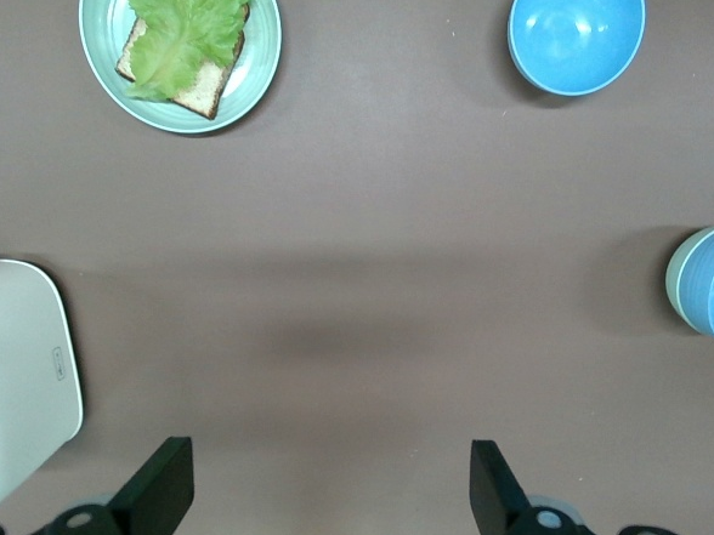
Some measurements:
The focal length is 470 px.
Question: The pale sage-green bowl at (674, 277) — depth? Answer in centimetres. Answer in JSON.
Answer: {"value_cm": 52.2}

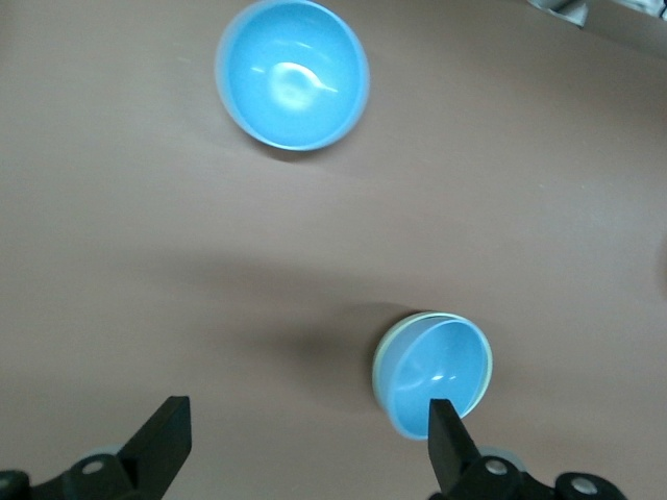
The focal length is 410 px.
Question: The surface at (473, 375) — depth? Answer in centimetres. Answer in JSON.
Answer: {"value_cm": 45.1}

